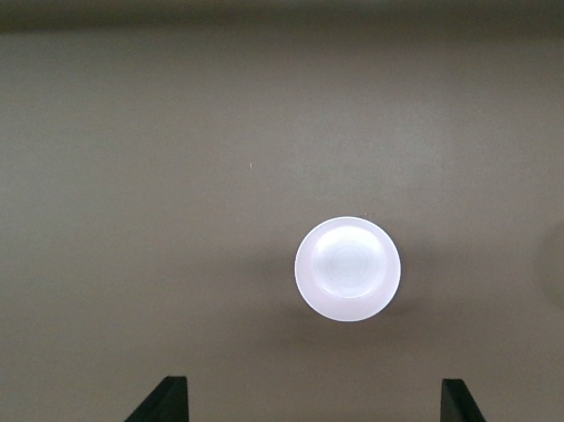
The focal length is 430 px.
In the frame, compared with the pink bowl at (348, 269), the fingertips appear lower.
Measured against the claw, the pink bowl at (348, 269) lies right.
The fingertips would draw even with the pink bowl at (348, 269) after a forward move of 14.2 in.
